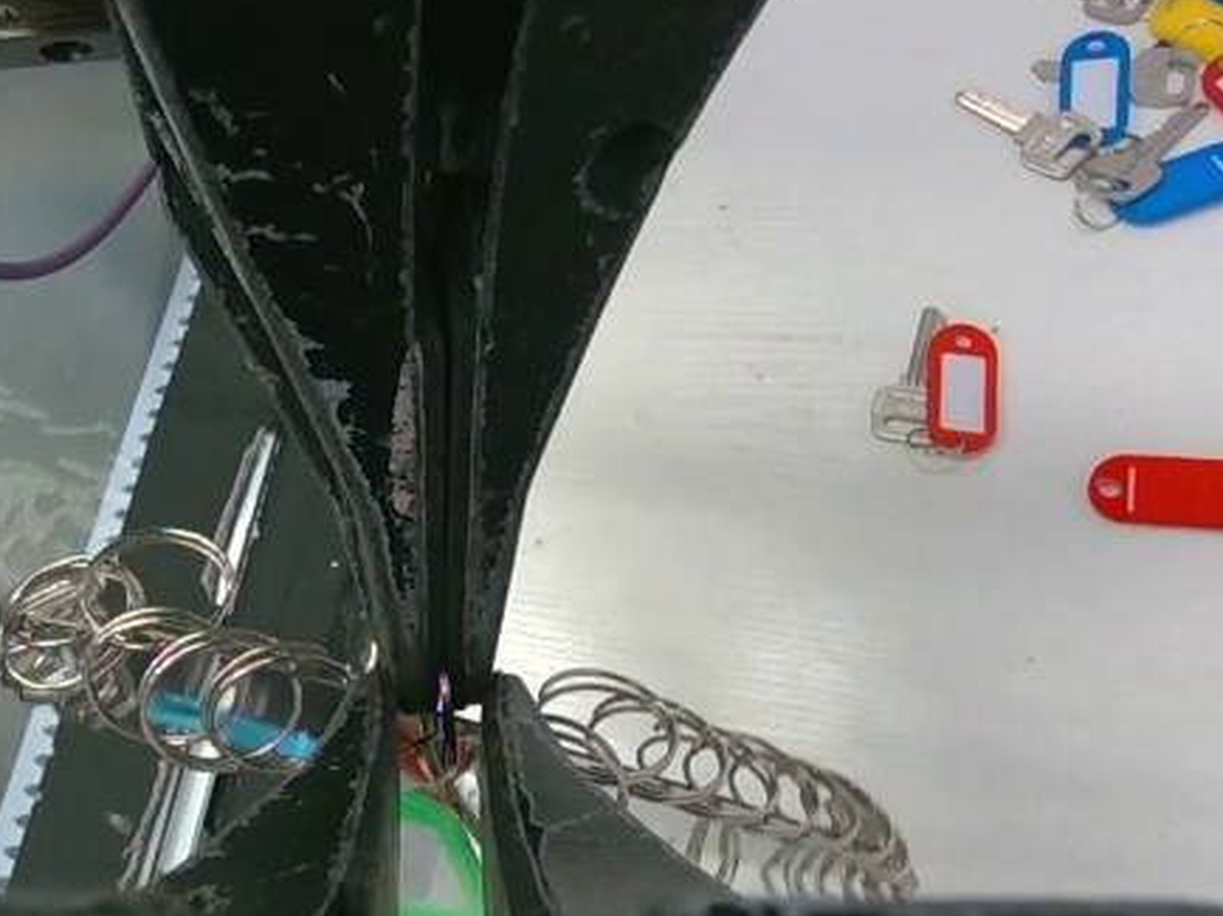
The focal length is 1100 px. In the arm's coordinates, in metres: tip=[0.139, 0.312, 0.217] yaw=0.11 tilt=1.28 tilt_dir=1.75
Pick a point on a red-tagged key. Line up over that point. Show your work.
Red-tagged key: pixel (1139, 489)
Where the gripper would land: (445, 694)
Gap right in the image ≈ 0.174 m
Gap up in the image ≈ 0.110 m
Image right, in the arm's axes = (cos(yaw), sin(yaw)) = (cos(0.11), sin(0.11)) = (0.994, 0.110)
Image up, in the arm's axes = (-sin(yaw), cos(yaw)) = (-0.110, 0.994)
Move = gap right × image right + gap up × image up = 0.174 × (0.994, 0.110) + 0.110 × (-0.110, 0.994) = (0.161, 0.128) m
Goal = tip + move = (0.139, 0.312) + (0.161, 0.128) = (0.300, 0.440) m
Distance to move = √(0.161² + 0.128²) = 0.206 m
Already lined up (within 0.02 m)? 0.206 ≥ 0.02, so no
